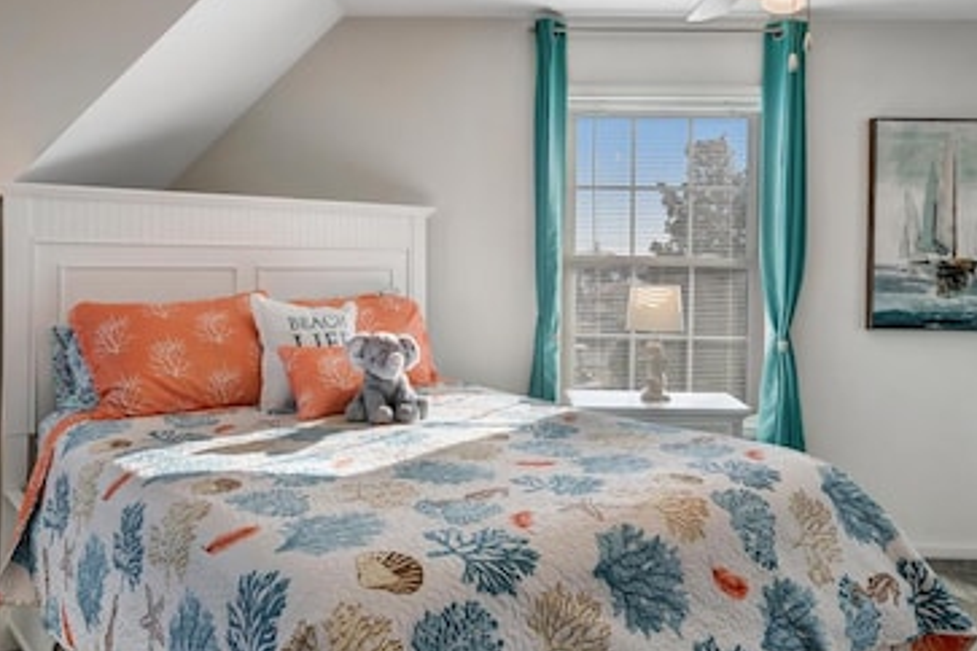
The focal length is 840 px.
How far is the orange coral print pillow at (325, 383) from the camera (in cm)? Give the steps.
Endpoints: (287, 380), (362, 380)
True span ≈ 23.5 cm
Apparent span = 362 − 287 = 75 px
Depth = focal length × true span ÷ apparent span = 840 × 23.5 ÷ 75 = 263.2 cm
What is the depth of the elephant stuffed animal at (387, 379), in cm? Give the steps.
Endpoints: (387, 332), (387, 424)
True span ≈ 28.1 cm
Apparent span = 424 − 332 = 92 px
Depth = focal length × true span ÷ apparent span = 840 × 28.1 ÷ 92 = 256.6 cm
